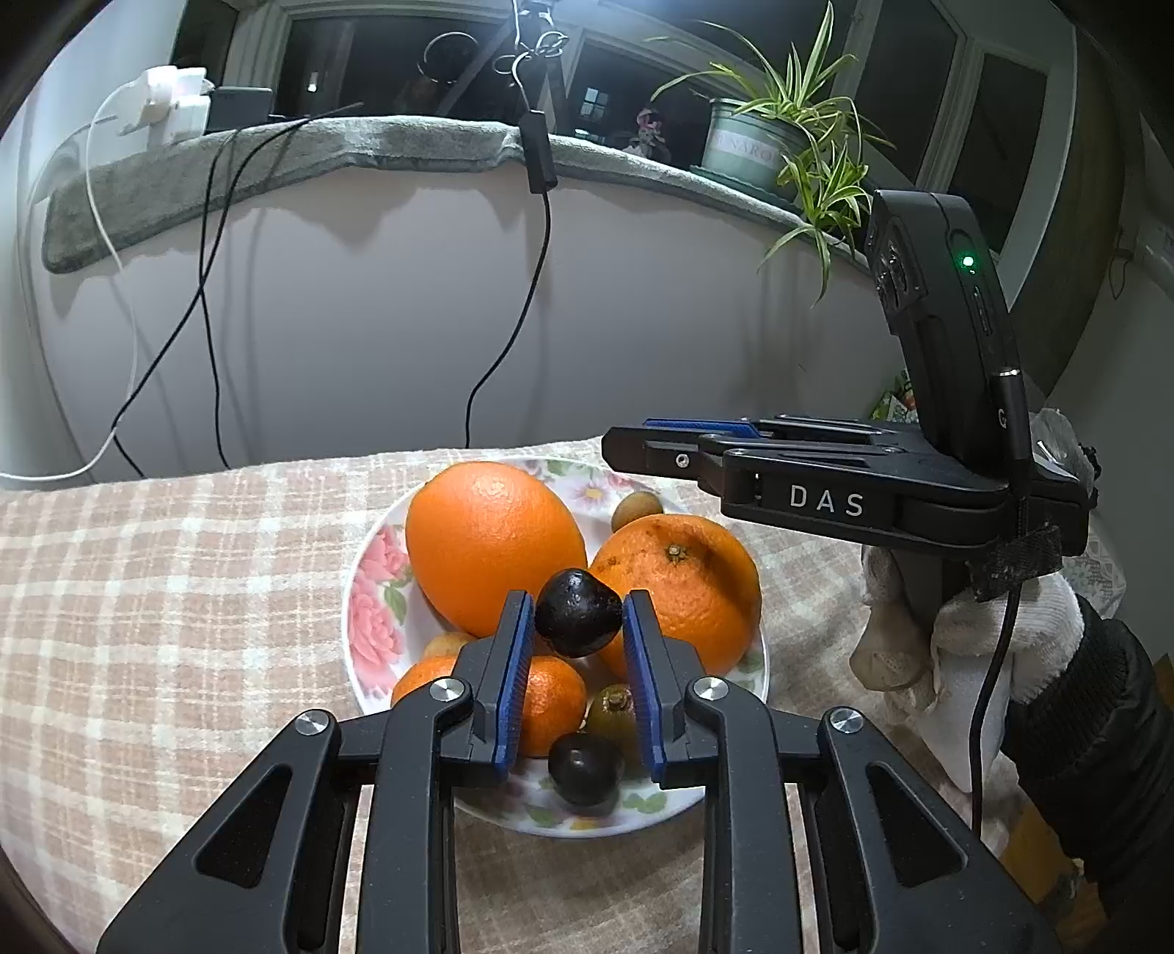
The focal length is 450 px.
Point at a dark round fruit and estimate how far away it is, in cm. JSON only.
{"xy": [579, 613], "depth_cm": 12.0}
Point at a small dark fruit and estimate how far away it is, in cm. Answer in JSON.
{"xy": [585, 767], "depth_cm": 12.1}
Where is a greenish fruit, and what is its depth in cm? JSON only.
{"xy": [613, 716], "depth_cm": 14.1}
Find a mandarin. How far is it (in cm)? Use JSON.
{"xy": [547, 700], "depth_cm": 13.8}
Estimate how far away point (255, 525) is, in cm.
19.6
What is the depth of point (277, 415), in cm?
35.8
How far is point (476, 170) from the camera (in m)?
0.276
